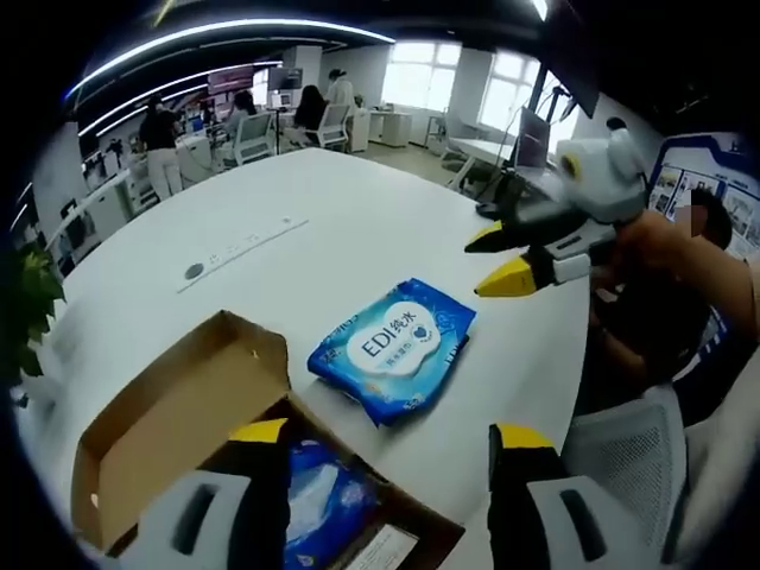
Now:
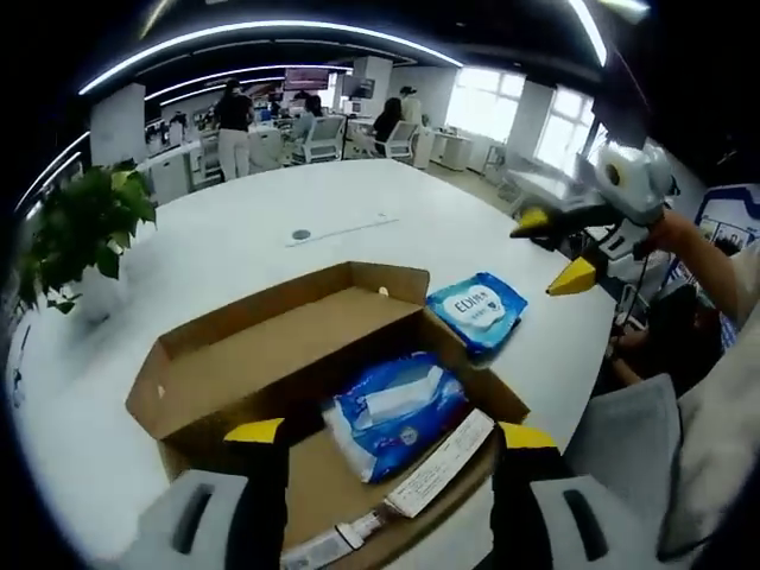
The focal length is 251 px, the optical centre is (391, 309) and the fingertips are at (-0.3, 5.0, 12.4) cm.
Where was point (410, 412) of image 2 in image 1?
[297, 538]
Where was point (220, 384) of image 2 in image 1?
[135, 489]
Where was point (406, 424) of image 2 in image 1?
[296, 551]
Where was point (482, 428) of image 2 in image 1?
[399, 546]
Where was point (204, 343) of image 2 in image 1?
[115, 437]
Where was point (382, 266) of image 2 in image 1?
[248, 323]
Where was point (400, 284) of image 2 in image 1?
[266, 351]
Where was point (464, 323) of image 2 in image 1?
[378, 374]
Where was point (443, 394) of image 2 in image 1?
[341, 505]
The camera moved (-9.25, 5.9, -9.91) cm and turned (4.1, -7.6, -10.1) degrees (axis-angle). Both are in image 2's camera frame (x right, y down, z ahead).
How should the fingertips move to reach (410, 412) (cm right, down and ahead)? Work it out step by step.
In image 1: (297, 538)
Lens distortion: too large to triangulate
Depth by eye ≈ 20.4 cm
Right of the camera ≈ 1.6 cm
Down from the camera ≈ 8.9 cm
Offset = (right, down, depth) − fingertips = (1.6, 8.9, 20.4) − (-0.3, 5.0, 12.4) = (1.9, 3.9, 8.0) cm
Between the fingers? no
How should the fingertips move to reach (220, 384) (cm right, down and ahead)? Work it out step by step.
In image 1: (135, 489)
Lens distortion: too large to triangulate
Depth by eye ≈ 17.9 cm
Right of the camera ≈ -15.4 cm
Down from the camera ≈ 6.7 cm
Offset = (right, down, depth) − fingertips = (-15.4, 6.7, 17.9) − (-0.3, 5.0, 12.4) = (-15.1, 1.7, 5.5) cm
Between the fingers? no
